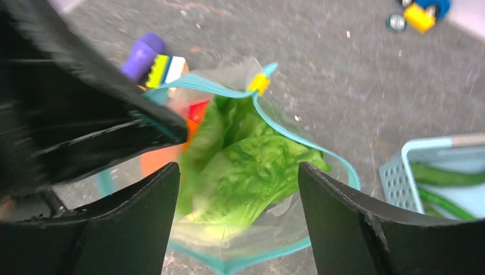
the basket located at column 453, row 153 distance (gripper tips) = 34.0 centimetres
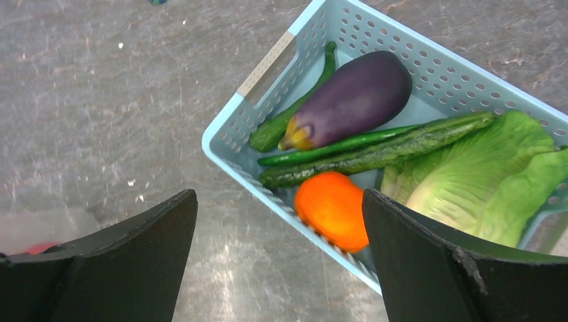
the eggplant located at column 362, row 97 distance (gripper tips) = 16.6 centimetres
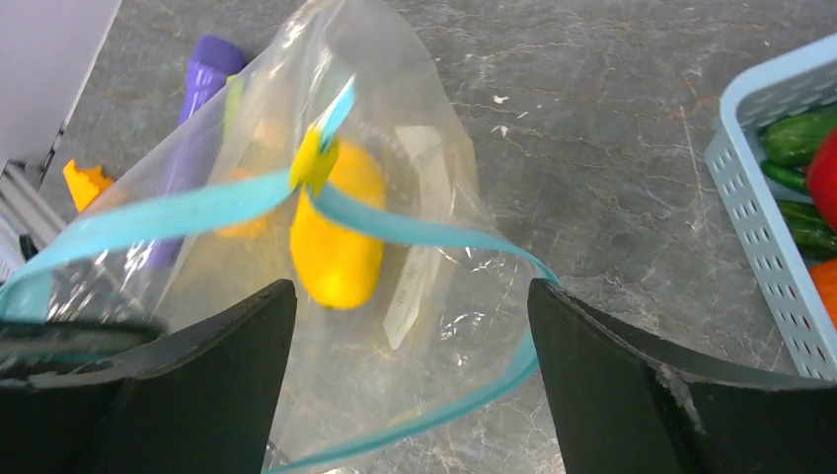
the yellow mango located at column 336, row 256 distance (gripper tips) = 12.8 centimetres
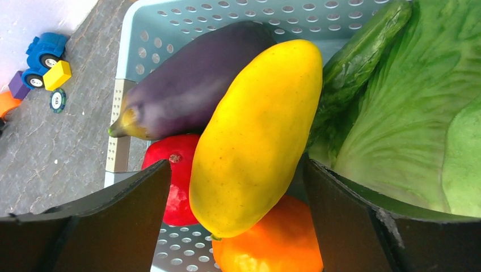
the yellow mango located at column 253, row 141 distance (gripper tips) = 3.5 centimetres
